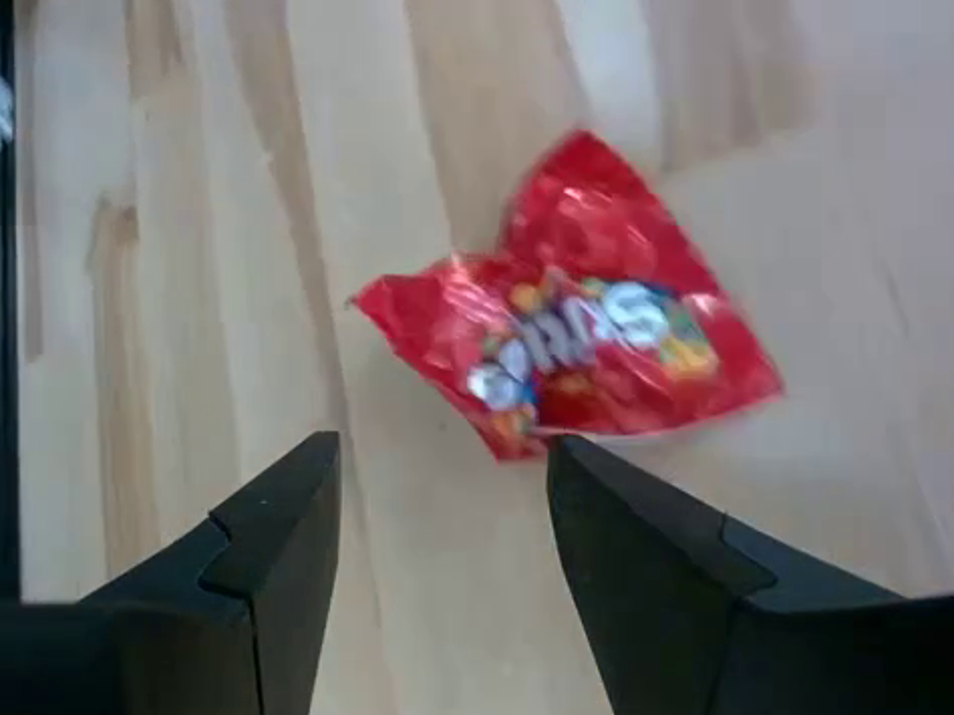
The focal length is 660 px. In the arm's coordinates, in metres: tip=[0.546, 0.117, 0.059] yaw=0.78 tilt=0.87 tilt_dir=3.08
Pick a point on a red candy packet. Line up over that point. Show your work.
Red candy packet: pixel (574, 343)
Going straight down, the gripper lands at: (583, 483)
Error right in the picture ≈ 0.006 m
Error up in the picture ≈ 0.028 m
Picture right, in the arm's axes = (cos(yaw), sin(yaw)) = (cos(0.78), sin(0.78)) = (0.711, 0.703)
Picture up, in the arm's axes = (-sin(yaw), cos(yaw)) = (-0.703, 0.711)
Move = error right × picture right + error up × picture up = 0.006 × (0.711, 0.703) + 0.028 × (-0.703, 0.711) = (-0.015, 0.024) m
Goal = tip + move = (0.546, 0.117) + (-0.015, 0.024) = (0.531, 0.141) m
Distance to move = √((-0.015)² + 0.024²) = 0.028 m
Already lined up (within 0.02 m)? 0.028 ≥ 0.02, so no
